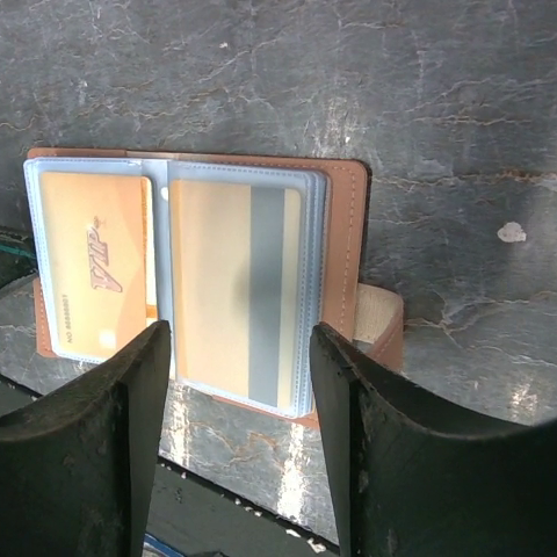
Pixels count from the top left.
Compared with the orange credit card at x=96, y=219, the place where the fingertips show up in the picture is lower.
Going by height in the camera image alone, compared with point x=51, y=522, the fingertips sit higher.
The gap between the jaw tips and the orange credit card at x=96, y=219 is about 87 millimetres.
